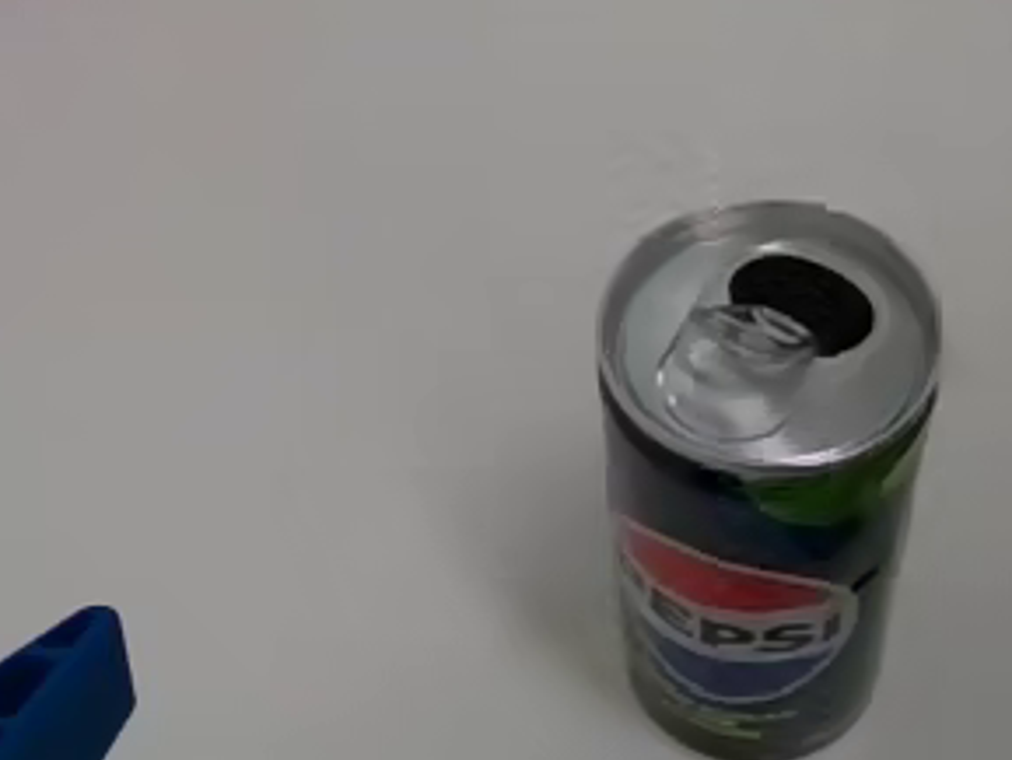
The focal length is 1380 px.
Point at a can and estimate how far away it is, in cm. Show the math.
Pixel: (765, 418)
Edge pixels: (611, 483), (912, 483)
Span in the image = 912 - 611 = 301 px
Real span ~ 4.7 cm
Distance = focal length * real span / span in the image = 1380 * 4.7 / 301 = 21.5 cm
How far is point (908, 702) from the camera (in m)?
0.272
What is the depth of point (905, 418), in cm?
19.7
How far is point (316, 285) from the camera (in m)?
0.353
